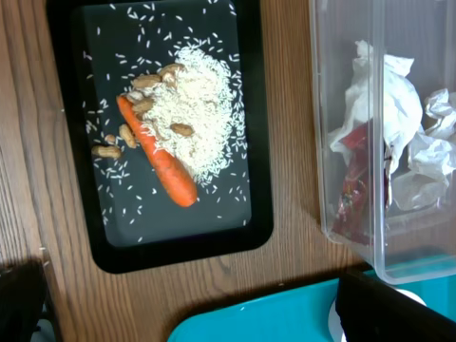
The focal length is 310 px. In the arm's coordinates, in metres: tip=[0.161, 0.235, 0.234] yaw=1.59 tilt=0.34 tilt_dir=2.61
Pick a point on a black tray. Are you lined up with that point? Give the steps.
Black tray: at (175, 234)
Going straight down, the gripper lands at: (150, 167)
Gap right in the picture ≈ 0.027 m
Gap up in the picture ≈ -0.077 m
Picture right, in the arm's axes = (cos(yaw), sin(yaw)) = (cos(1.59), sin(1.59)) = (-0.019, 1.000)
Picture up, in the arm's axes = (-sin(yaw), cos(yaw)) = (-1.000, -0.019)
Move = gap right × picture right + gap up × picture up = 0.027 × (-0.019, 1.000) + (-0.077) × (-1.000, -0.019) = (0.076, 0.028) m
Target = tip + move = (0.161, 0.235) + (0.076, 0.028) = (0.237, 0.263) m
Distance to move = √(0.076² + 0.028²) = 0.081 m
Lined up (within 0.02 m)? 0.081 ≥ 0.02, so no
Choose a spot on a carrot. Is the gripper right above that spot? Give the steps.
Carrot: at (177, 181)
Going straight down, the gripper lands at: (150, 167)
Gap right in the picture ≈ 0.026 m
Gap up in the picture ≈ -0.012 m
Picture right, in the arm's axes = (cos(yaw), sin(yaw)) = (cos(1.59), sin(1.59)) = (-0.019, 1.000)
Picture up, in the arm's axes = (-sin(yaw), cos(yaw)) = (-1.000, -0.019)
Move = gap right × picture right + gap up × picture up = 0.026 × (-0.019, 1.000) + (-0.012) × (-1.000, -0.019) = (0.012, 0.026) m
Target = tip + move = (0.161, 0.235) + (0.012, 0.026) = (0.173, 0.261) m
Distance to move = √(0.012² + 0.026²) = 0.029 m
Lined up (within 0.02 m)? 0.029 ≥ 0.02, so no
